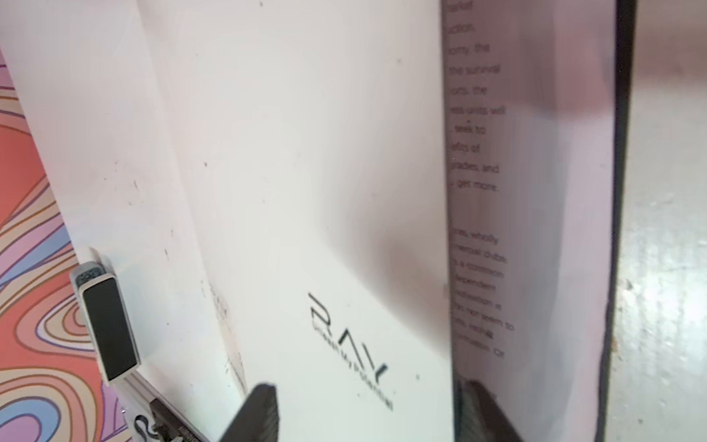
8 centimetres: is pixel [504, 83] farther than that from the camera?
Yes.
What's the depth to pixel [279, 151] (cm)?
13.3 centimetres.
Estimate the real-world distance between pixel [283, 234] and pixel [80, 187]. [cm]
47.3 centimetres.
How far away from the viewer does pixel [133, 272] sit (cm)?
49.9 centimetres.
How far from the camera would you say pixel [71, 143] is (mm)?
484 millimetres.
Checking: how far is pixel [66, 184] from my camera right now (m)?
0.558 metres.
